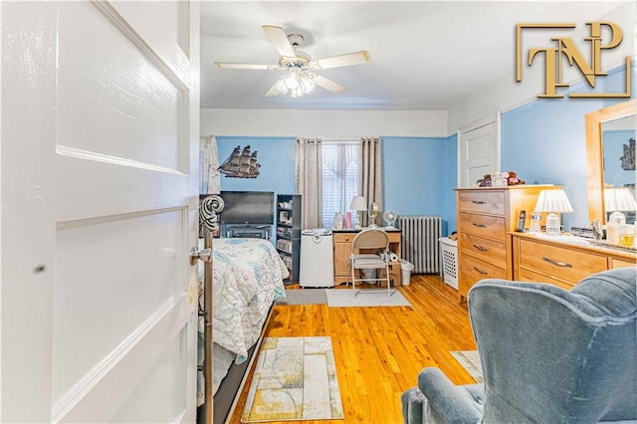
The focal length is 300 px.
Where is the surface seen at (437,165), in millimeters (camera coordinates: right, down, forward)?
(1868, -727, 4762)

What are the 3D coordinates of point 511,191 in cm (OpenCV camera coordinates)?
(164, -17, 258)

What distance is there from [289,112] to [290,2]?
8.58ft

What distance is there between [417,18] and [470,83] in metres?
1.64

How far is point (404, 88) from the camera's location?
3686 mm

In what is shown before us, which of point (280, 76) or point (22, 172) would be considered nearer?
point (22, 172)

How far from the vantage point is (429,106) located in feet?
14.6

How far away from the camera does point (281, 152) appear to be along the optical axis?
4680mm

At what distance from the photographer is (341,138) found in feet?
15.2

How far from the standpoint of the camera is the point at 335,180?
469cm

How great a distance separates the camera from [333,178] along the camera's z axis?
468 cm

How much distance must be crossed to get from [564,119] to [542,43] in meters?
0.66

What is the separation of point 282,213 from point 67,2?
4175mm

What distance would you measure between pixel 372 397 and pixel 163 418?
147cm

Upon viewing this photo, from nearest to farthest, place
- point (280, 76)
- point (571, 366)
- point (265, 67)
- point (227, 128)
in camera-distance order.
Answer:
point (571, 366)
point (265, 67)
point (280, 76)
point (227, 128)

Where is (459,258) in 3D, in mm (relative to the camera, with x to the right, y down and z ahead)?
(1579, 519, 3398)

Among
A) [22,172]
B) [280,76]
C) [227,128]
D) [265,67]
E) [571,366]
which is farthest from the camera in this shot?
[227,128]

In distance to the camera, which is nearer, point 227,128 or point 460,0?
point 460,0

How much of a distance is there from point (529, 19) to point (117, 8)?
2.75 m

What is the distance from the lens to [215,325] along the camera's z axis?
1.43m

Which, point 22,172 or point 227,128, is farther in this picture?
point 227,128

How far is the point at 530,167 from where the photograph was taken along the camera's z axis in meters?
2.99

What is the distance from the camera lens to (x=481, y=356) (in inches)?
31.2
